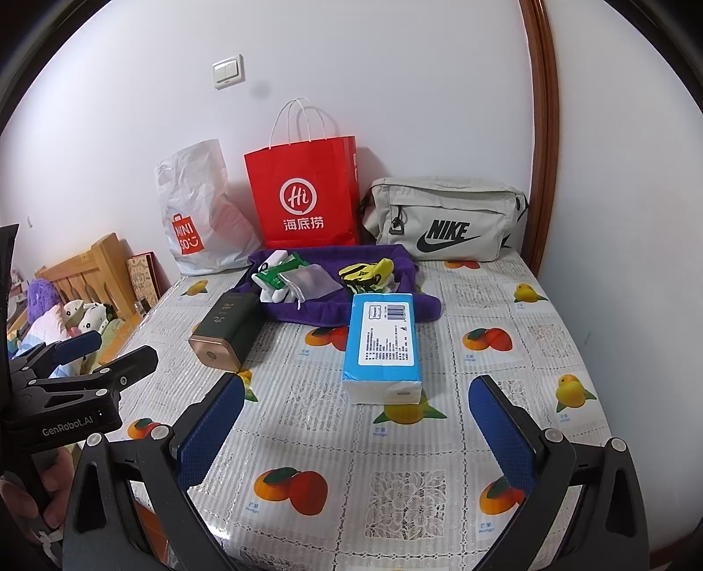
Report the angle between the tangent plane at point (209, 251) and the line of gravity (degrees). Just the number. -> 13
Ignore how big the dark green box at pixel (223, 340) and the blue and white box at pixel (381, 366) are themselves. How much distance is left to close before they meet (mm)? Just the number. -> 154
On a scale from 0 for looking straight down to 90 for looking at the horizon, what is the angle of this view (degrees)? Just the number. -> 57
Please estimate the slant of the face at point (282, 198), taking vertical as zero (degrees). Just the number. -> 0
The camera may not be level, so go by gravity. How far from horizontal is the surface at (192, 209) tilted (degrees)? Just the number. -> 79
